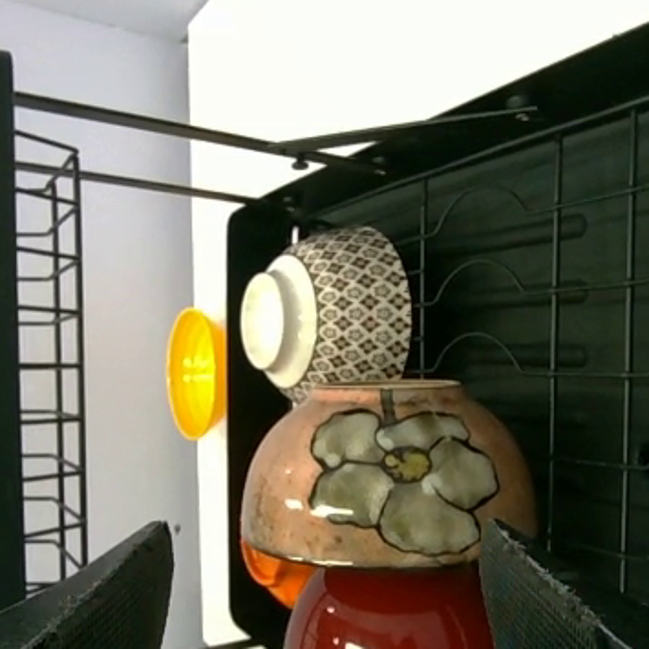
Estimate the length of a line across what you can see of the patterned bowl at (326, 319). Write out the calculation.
Actual size ≈ 9.9 cm
Edge pixels: (242, 335), (409, 292)
Size in the image = √((409 - 242)² + (335 - 292)²) = 172 px
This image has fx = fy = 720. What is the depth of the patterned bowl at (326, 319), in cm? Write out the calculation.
Distance = focal length · actual size / size in the image = 720 · 9.9 / 172 = 41.4 cm
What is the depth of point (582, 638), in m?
0.090
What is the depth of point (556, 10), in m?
0.367
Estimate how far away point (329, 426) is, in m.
0.283
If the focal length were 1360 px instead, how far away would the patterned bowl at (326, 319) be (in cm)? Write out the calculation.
Distance = focal length · actual size / size in the image = 1360 · 9.9 / 172 = 78.3 cm
